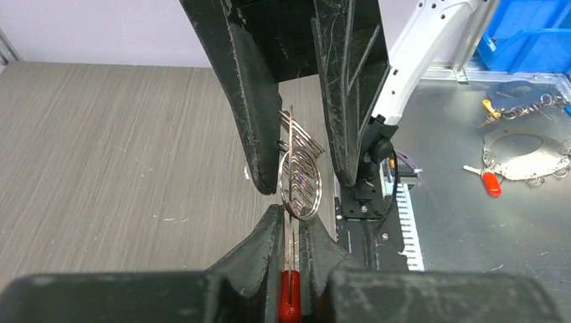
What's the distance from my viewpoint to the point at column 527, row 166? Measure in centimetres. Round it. Looking through the camera, the point at column 527, row 166 is about 64 centimetres away.
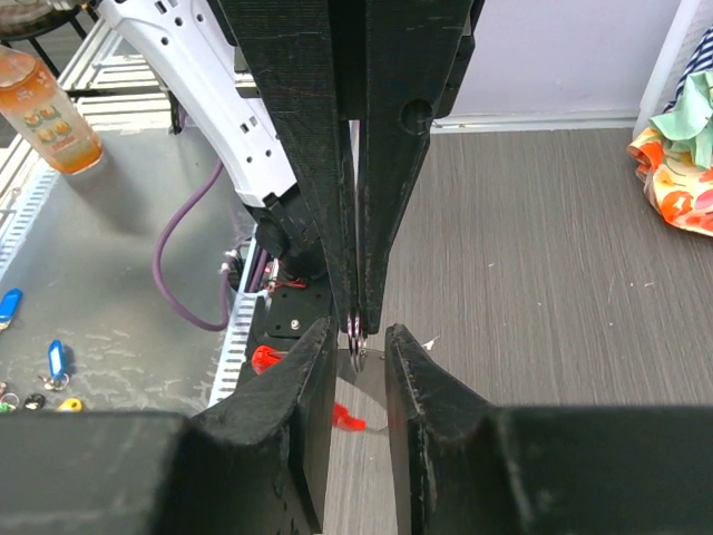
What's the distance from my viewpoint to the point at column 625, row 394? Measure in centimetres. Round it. Looking through the camera, the point at column 625, row 394 is about 45 centimetres away.
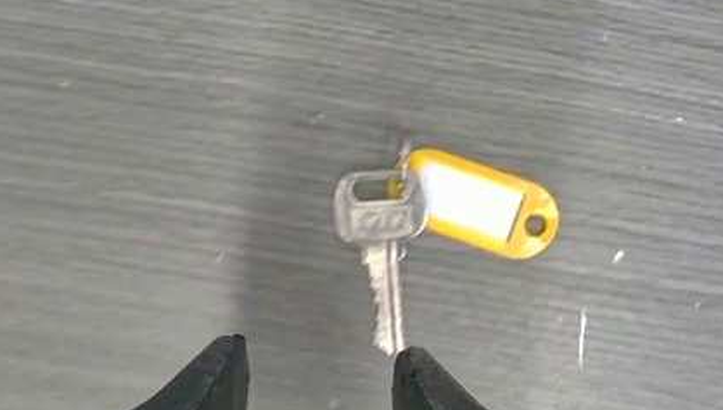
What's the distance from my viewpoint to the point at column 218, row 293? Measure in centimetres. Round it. Looking through the camera, the point at column 218, row 293 is about 21 centimetres away.
